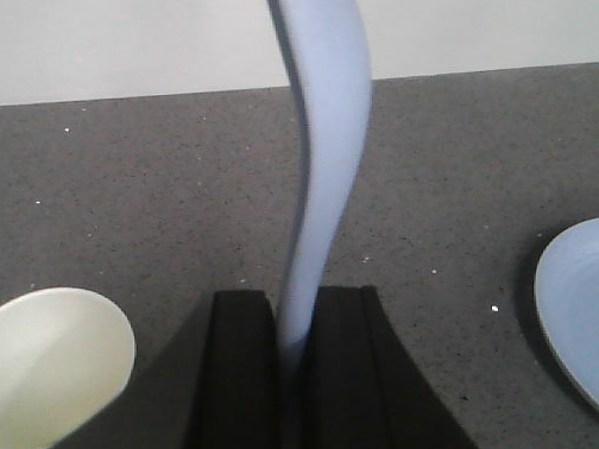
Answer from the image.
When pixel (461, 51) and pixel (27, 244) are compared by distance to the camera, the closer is pixel (27, 244).
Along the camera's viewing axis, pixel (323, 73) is 8.5 cm out.
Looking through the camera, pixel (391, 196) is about 56.2 cm away.
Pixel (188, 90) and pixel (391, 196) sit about 27.0 cm from each other.
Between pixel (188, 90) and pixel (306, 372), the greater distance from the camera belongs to pixel (188, 90).
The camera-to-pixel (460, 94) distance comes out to 69.1 cm.
